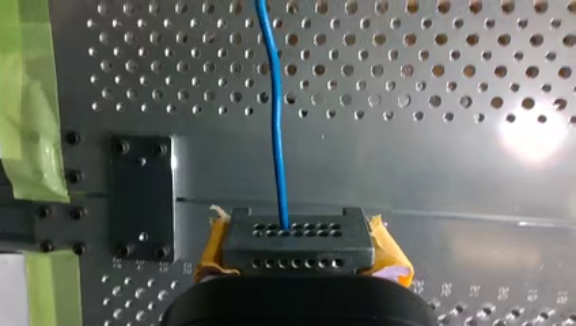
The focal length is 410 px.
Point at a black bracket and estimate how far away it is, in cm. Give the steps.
Pixel: (140, 223)
Endpoints: (141, 136), (141, 258)
Size in pixels = 258 - 136 = 122 px
Physical size ~ 9.7 cm
Depth = focal length * physical size / size in pixels = 410 * 9.7 / 122 = 32.6 cm
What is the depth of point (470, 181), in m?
0.287
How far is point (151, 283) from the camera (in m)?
0.337
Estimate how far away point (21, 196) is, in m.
0.338
